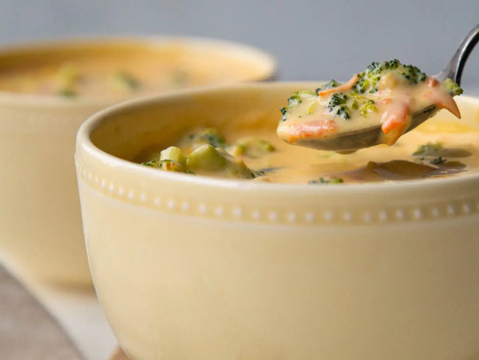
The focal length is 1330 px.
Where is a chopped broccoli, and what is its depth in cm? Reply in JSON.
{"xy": [218, 163], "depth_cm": 36.2}
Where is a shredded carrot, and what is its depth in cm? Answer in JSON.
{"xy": [311, 130], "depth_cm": 37.4}
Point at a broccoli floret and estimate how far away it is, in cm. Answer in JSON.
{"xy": [380, 72], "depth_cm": 38.3}
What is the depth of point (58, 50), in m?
0.58
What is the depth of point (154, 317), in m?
0.34
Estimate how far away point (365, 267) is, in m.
0.32
